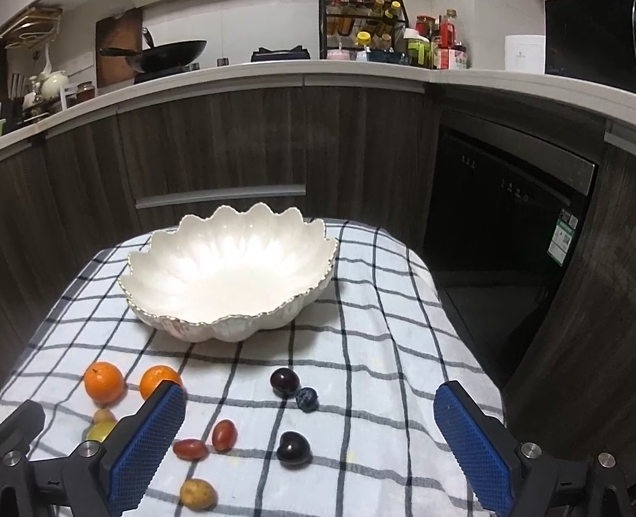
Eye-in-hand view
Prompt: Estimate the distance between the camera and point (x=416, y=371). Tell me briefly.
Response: Roughly 293 mm from the viewpoint.

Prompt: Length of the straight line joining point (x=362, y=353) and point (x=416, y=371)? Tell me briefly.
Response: roughly 61 mm

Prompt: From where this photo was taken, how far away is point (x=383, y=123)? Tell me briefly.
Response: Looks like 875 mm.

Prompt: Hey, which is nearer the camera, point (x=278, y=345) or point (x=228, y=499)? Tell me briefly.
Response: Going with point (x=228, y=499).

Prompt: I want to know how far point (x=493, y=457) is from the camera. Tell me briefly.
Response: About 62 mm.

